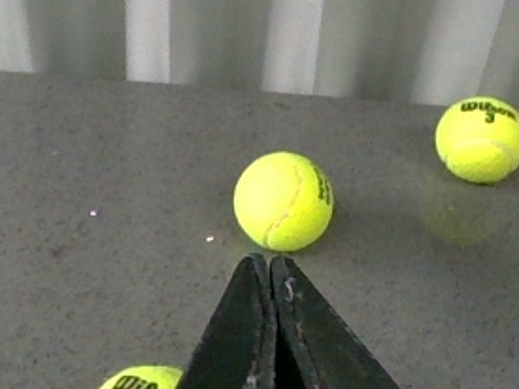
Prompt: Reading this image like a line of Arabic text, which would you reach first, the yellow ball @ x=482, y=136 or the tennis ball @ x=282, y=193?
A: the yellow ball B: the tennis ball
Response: A: the yellow ball

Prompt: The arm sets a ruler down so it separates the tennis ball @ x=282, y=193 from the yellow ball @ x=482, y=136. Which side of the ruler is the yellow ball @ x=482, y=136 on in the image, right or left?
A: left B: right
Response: B: right

